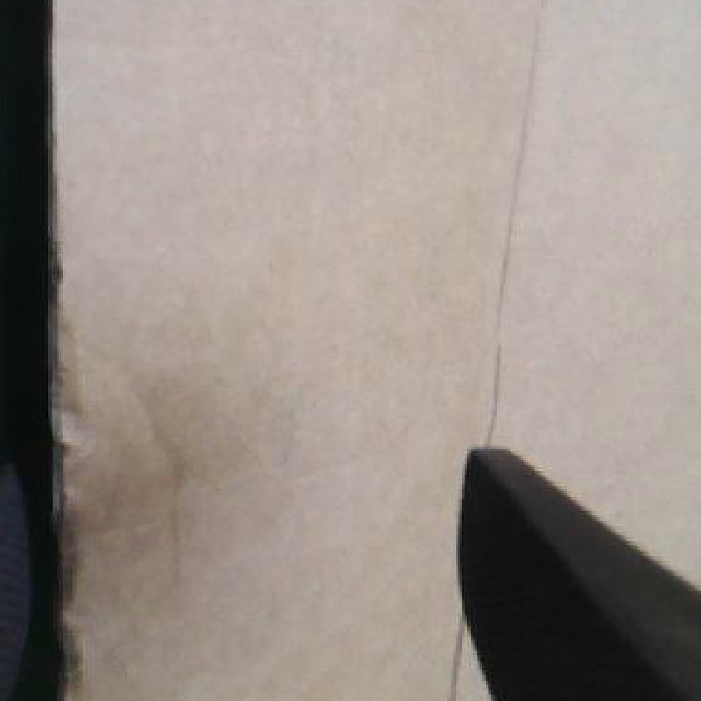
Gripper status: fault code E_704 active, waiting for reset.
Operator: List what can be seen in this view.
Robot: A pale beige surface with a brownish smudge and a thin dark line, a dark strip along the left, a dark gripper finger at the lower right and part of another dark shape at the lower left.
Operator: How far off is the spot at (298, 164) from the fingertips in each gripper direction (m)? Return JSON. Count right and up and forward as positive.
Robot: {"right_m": 0.01, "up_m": 0.04, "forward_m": 0.04}
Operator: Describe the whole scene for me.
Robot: A close-up shows a pale beige, slightly mottled surface with a brownish smudge and some creasing near its left edge. A thin dark line runs down the right half, and a very dark strip fills the left side. A dark, tapered gripper finger reaches in from the lower right, and part of another dark shape shows at the lower left.
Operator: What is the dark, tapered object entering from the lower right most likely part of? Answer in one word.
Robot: Gripper
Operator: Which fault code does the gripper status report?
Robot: Fault code E_704
